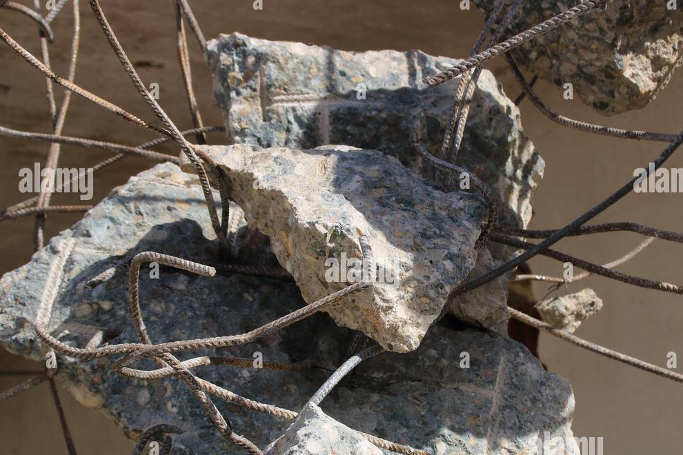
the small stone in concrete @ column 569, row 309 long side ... 0.06 m
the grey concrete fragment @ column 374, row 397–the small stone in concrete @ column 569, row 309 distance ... 0.29 m
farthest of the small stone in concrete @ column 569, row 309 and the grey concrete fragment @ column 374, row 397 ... the small stone in concrete
